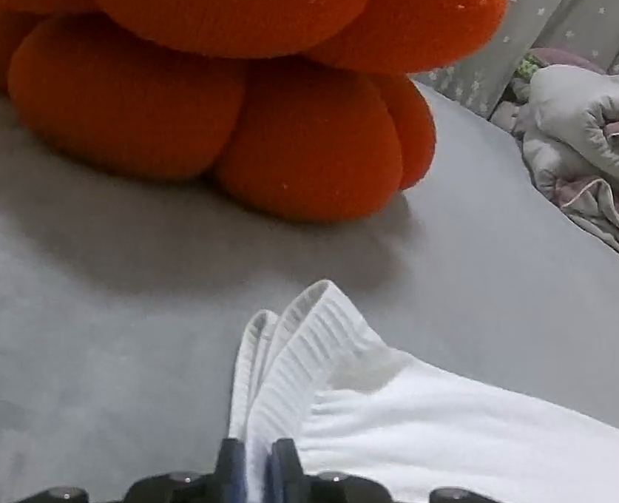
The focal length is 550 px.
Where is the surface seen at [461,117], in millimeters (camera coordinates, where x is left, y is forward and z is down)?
(-316, 1101, -281)

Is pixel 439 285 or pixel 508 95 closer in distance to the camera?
pixel 439 285

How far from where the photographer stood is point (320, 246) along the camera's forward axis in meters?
0.32

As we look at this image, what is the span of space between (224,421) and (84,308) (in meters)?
0.07

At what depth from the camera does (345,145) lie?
1.015 ft

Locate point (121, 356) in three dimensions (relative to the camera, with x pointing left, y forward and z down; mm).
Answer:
(66, 185, 36)

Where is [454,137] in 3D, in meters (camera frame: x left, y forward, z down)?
(-0.228, 0.844, -0.182)

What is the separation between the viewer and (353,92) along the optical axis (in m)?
0.32

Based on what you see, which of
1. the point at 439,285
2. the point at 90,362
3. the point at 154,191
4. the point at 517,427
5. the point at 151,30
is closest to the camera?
the point at 90,362

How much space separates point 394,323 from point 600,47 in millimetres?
2302

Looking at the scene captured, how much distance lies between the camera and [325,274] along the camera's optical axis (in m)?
0.30

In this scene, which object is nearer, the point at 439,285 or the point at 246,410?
the point at 246,410

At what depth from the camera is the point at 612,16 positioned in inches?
77.36

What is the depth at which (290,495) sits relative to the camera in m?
0.10

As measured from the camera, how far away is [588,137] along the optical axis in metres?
0.78

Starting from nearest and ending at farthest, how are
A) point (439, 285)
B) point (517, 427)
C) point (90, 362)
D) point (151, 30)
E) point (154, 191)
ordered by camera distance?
point (90, 362) < point (151, 30) < point (517, 427) < point (154, 191) < point (439, 285)

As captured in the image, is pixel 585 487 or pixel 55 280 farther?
pixel 585 487

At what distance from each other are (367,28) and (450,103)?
1028 millimetres

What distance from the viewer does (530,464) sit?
230 mm

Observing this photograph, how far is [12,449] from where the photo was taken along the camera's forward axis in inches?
5.30

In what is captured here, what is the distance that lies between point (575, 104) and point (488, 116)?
1374mm

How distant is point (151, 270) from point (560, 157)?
808 millimetres

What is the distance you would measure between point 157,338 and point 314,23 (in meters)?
0.14
